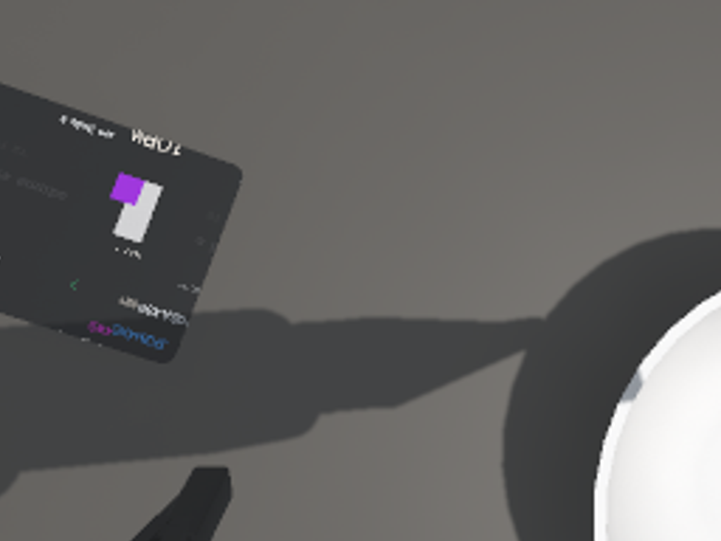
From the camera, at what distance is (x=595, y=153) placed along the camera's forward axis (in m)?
0.227

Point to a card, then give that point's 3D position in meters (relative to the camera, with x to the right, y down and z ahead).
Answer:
(35, 209), at (-0.080, -0.016, 0.228)

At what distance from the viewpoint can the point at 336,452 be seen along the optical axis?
8.97 inches

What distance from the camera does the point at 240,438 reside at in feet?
0.748

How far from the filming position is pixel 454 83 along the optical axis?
0.748 feet

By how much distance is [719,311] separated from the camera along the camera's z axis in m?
0.203

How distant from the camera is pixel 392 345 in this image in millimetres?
228

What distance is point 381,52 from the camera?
8.99 inches
